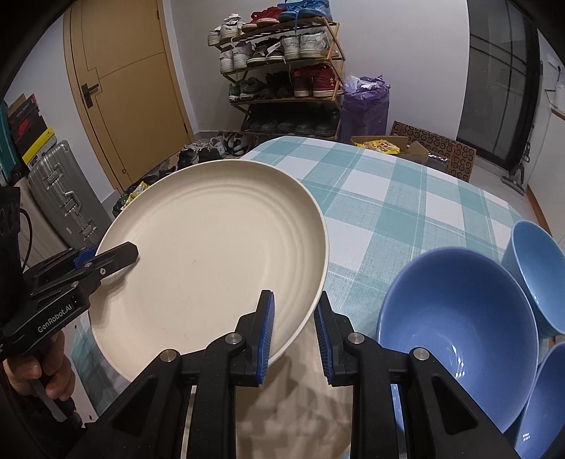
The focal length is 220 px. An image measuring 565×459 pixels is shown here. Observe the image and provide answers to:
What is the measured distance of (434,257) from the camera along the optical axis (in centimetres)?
15.4

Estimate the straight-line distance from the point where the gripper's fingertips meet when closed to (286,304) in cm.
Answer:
0.6

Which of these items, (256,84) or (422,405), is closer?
(422,405)

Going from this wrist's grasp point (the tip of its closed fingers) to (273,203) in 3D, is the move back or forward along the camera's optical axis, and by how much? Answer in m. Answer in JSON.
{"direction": "forward", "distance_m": 0.041}

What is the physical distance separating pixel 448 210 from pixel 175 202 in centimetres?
39.9

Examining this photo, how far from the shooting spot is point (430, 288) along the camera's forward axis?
167 millimetres

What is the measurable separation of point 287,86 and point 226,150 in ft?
2.342

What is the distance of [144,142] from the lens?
1393 mm

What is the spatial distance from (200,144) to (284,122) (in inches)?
34.79

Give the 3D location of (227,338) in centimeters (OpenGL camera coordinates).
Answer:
(-2.5, -3.7, -7.6)

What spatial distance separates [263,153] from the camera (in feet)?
1.549

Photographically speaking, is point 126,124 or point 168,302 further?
point 126,124

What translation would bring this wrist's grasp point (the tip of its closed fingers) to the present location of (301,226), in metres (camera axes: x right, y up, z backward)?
(0.005, 0.049, -0.022)

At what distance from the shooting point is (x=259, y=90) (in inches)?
38.47

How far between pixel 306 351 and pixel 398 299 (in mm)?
97

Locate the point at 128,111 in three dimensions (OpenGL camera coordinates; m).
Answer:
(-1.317, 1.071, -1.108)

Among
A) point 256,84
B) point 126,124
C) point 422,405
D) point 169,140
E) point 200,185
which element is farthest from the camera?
point 169,140

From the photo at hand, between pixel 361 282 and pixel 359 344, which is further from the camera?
pixel 361 282

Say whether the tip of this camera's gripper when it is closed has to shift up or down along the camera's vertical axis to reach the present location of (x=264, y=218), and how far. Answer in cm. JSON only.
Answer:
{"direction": "up", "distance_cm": 5.7}

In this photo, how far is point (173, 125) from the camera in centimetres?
155.8

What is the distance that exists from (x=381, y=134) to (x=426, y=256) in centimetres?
101.5

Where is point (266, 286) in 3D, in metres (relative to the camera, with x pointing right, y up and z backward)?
(-0.018, -0.029, -0.144)

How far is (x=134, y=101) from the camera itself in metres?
1.112

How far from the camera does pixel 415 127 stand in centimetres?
87.4

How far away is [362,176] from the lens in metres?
0.376

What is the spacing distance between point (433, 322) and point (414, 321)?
2.6 centimetres

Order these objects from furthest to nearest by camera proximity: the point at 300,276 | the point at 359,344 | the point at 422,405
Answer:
1. the point at 300,276
2. the point at 359,344
3. the point at 422,405
